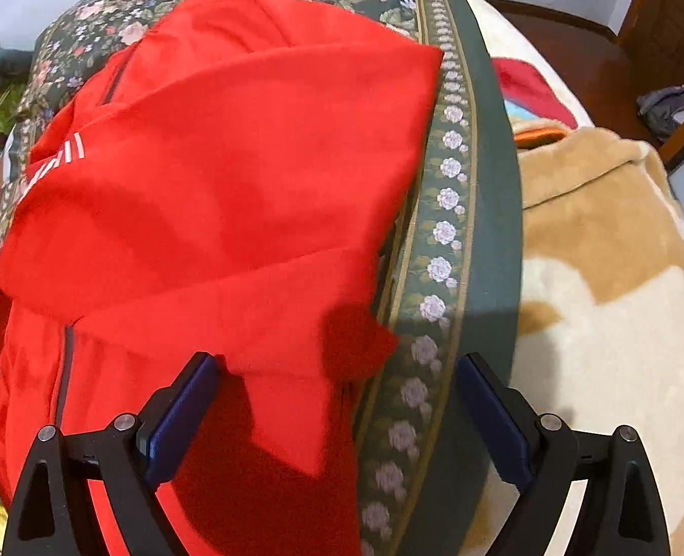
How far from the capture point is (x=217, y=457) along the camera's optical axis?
0.328 feet

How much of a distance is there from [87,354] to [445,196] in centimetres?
21.4

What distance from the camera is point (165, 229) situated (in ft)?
0.431

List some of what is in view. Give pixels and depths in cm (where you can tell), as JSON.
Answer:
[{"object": "floral bedspread", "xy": [450, 253], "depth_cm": 13.4}, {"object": "red garment", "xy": [223, 183], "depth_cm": 13.4}, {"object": "wooden door", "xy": [677, 31]}]

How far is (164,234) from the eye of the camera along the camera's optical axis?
0.431 ft

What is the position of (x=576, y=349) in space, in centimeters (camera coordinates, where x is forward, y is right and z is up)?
(10.9, 10.7, -3.3)

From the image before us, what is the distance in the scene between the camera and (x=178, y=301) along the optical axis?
126 mm

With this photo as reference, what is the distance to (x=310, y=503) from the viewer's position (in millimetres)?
90

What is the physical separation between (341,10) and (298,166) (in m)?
0.161

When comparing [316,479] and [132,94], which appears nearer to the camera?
[316,479]

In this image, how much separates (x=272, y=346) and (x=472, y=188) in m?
0.118

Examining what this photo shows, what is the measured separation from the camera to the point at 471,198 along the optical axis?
0.139 metres

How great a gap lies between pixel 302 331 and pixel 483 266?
0.084 meters

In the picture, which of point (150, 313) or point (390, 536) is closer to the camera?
point (390, 536)

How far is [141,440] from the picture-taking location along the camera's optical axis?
6.0 cm

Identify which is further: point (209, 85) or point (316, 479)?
point (209, 85)

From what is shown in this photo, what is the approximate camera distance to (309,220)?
12.7 cm

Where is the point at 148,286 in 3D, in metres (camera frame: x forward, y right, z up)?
(0.131, -0.095, -0.005)
